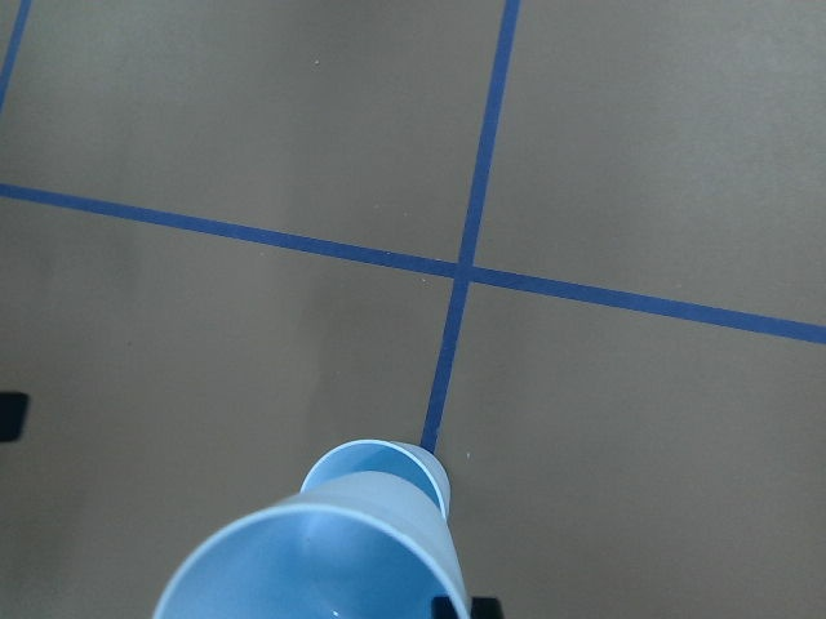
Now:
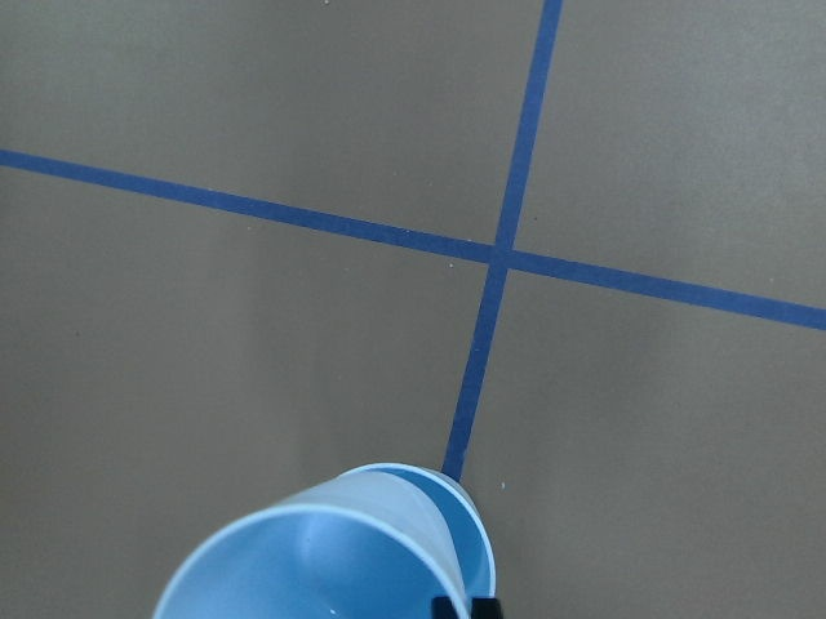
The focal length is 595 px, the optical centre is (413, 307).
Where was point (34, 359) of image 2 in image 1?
[96, 364]
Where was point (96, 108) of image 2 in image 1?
[134, 157]
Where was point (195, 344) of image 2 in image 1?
[223, 349]
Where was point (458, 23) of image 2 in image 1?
[425, 78]
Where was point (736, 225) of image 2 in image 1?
[651, 241]
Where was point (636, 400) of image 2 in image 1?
[571, 385]
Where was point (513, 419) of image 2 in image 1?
[474, 403]
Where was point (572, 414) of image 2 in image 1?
[521, 397]
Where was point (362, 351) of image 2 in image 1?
[354, 351]
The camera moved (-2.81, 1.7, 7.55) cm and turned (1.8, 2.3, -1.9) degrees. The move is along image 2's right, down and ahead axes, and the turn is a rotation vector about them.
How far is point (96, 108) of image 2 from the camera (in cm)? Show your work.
In image 1: (134, 157)
Lens distortion: small
With the camera's turn undone = (134, 157) rotated by (-1.8, -2.3, 1.9) degrees = (112, 164)
Disparity in y = 164 − 108 = 56 px
Pixels from centre = 164 − 307 = -143 px
Depth = (focal length × move down − pixels from centre × move ahead) / disparity = (595 × 1.7 − (-143) × 7.55) / 56 = (1011.5 − (-1079.65)) / 56 = 2091.15 / 56 = 37.3 cm
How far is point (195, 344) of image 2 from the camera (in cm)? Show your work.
In image 1: (223, 349)
Lens distortion: small
With the camera's turn undone = (223, 349) rotated by (-1.8, -2.3, 1.9) degrees = (194, 362)
Disparity in y = 362 − 344 = 18 px
Pixels from centre = 362 − 307 = 55 px
Depth = (focal length × move down − pixels from centre × move ahead) / disparity = (595 × 1.7 − 55 × 7.55) / 18 = (1011.5 − 415.25) / 18 = 596.25 / 18 = 33.1 cm
